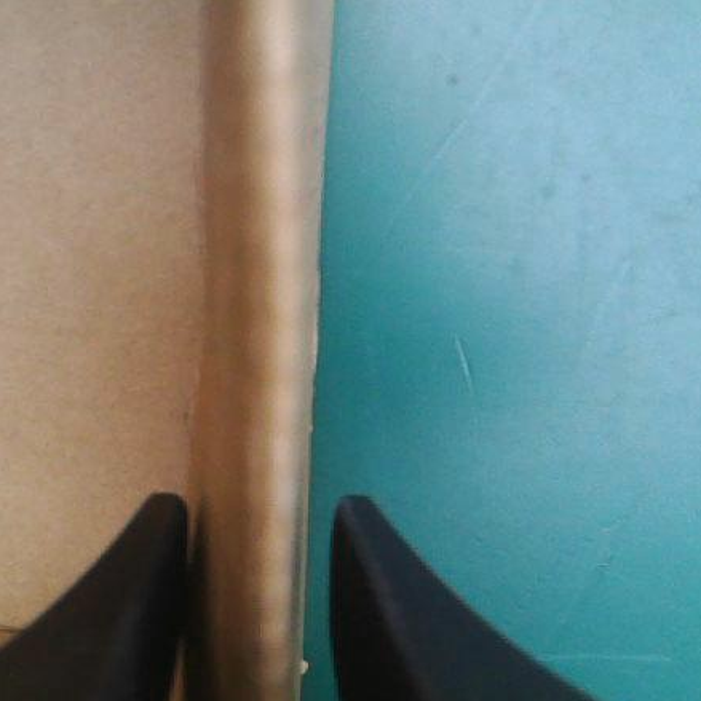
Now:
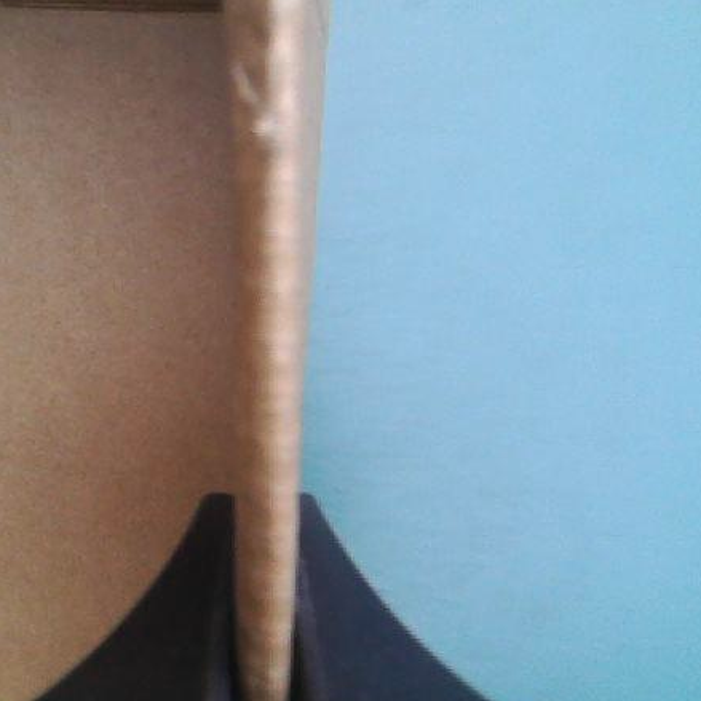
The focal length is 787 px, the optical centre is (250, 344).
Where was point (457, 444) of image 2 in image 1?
out of view
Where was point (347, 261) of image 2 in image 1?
out of view
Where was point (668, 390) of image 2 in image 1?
out of view
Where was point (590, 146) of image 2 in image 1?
out of view
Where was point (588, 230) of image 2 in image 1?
out of view
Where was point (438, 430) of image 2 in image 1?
out of view
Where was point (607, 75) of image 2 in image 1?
out of view
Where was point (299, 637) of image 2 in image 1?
on the gripper
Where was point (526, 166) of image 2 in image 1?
out of view
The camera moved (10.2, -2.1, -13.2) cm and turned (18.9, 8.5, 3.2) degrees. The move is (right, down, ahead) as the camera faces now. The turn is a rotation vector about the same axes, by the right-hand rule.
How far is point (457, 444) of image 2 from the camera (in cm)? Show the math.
Same point in image 1: out of view, so can't triangulate
Depth by eye ≈ 29.7 cm
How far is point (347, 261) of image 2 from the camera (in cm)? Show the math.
Same point in image 1: out of view, so can't triangulate
Depth by eye ≈ 29.8 cm
